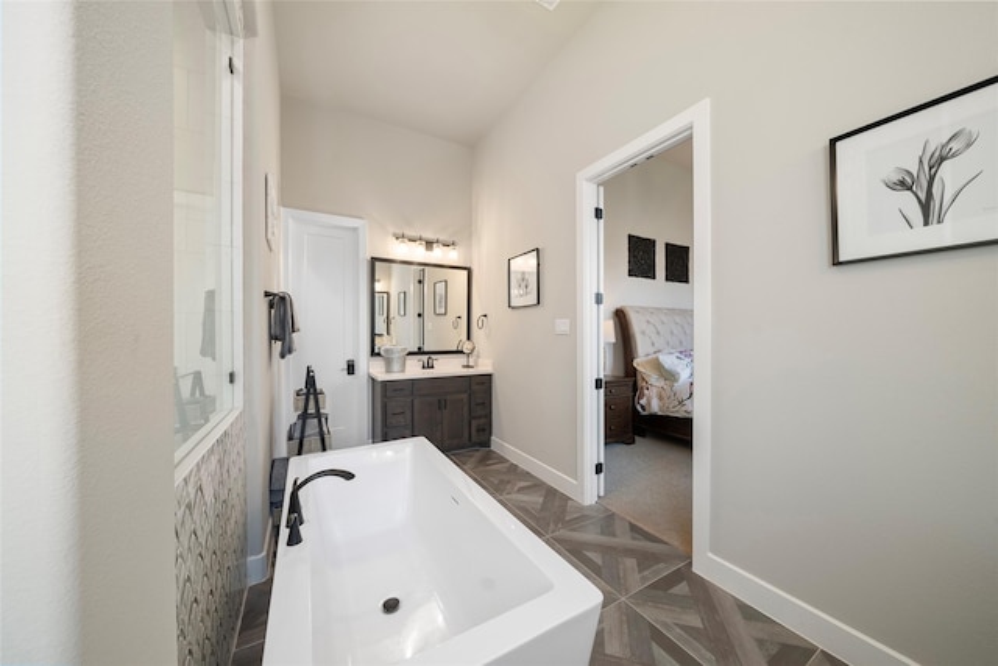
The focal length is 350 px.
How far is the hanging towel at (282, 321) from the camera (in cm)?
201.0
